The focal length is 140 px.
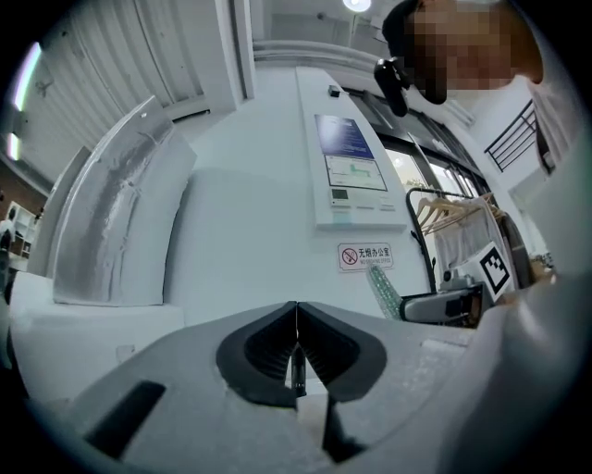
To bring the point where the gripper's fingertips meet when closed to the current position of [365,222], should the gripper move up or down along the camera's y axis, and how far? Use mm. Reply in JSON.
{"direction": "up", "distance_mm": 102}

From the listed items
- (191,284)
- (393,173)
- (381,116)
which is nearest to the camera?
(191,284)

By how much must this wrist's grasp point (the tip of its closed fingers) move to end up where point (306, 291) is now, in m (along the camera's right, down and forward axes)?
(0.027, 0.143, 0.356)

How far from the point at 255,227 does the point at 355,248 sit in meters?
0.405

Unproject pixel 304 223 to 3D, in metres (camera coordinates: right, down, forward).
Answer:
(0.033, -0.045, 0.552)

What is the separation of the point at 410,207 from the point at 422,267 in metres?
0.290

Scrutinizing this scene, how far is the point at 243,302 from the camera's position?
0.436 m

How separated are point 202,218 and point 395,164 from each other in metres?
1.833

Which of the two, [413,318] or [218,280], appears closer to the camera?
[413,318]

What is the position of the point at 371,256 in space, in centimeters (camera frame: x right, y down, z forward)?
(30.3, 8.9, 52.3)

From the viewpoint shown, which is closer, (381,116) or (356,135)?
(356,135)

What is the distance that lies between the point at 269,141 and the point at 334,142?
37.1 centimetres

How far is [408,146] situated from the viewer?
1.313 m

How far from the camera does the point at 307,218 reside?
56.1cm

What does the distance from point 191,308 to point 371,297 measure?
671mm

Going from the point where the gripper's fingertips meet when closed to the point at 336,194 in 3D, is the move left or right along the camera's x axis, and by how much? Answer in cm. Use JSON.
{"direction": "right", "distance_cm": 15.7}

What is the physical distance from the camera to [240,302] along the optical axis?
0.435 meters

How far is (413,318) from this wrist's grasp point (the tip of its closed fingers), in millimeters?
130

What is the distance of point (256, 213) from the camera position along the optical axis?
0.555m

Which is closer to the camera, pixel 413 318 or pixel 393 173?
pixel 413 318

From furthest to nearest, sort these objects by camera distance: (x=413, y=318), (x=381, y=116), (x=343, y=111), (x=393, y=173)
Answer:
(x=381, y=116)
(x=343, y=111)
(x=393, y=173)
(x=413, y=318)

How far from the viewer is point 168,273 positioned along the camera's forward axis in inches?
17.25

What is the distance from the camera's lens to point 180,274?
44.3 cm

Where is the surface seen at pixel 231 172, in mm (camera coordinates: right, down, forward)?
(-321, -308, 623)

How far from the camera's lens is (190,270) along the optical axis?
45.3 cm

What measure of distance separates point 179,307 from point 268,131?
1.009m

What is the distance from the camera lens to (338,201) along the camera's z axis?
54.8 centimetres
